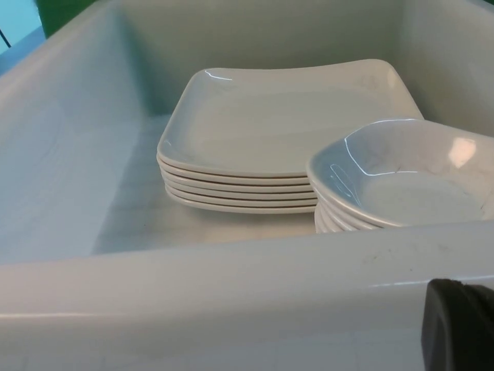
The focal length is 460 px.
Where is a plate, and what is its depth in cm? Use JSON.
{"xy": [256, 117], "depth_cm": 46.1}
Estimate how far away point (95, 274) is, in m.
0.14
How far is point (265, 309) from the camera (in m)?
0.13
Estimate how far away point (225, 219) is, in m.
0.40
